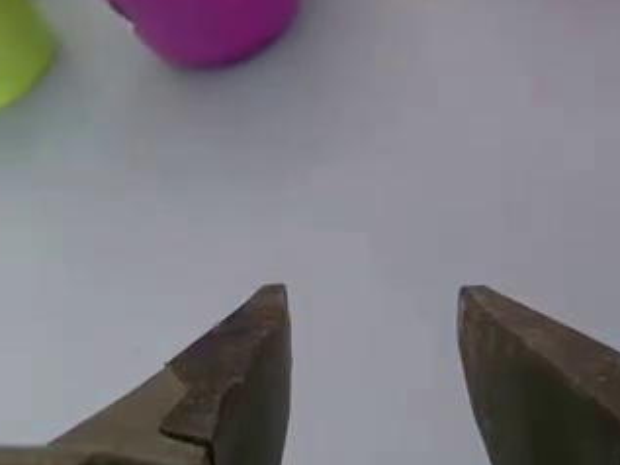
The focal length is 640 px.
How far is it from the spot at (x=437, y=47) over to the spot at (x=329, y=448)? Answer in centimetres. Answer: 23.5cm
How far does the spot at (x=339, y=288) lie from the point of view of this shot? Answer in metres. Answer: 0.298m
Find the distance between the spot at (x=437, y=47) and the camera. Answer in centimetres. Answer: 37.0cm
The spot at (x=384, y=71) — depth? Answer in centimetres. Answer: 37.1cm
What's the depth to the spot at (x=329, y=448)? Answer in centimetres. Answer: 25.7cm
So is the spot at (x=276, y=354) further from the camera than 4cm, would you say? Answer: Yep
